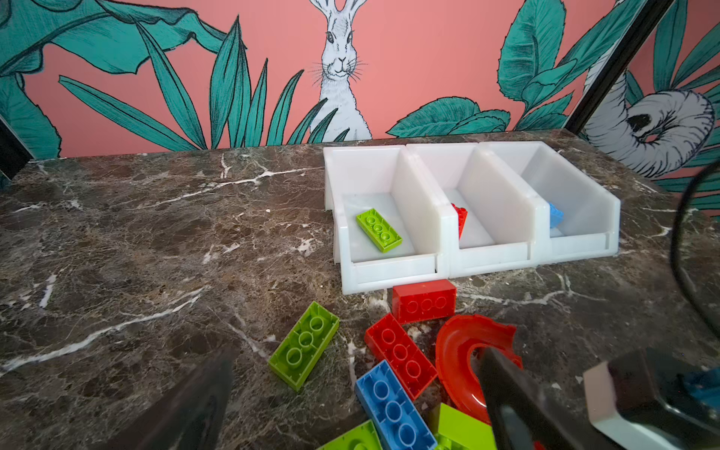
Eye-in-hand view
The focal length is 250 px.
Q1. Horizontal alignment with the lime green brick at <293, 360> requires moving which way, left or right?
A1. Left.

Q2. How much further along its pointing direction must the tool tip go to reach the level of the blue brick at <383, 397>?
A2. About 0.06 metres.

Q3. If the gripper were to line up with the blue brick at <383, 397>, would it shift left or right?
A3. Right.

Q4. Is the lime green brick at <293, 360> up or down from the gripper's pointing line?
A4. Down.

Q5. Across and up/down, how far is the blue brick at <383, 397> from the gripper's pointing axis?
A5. Right by 0.03 metres, down by 0.12 metres.

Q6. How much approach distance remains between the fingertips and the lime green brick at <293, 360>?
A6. About 0.09 metres.

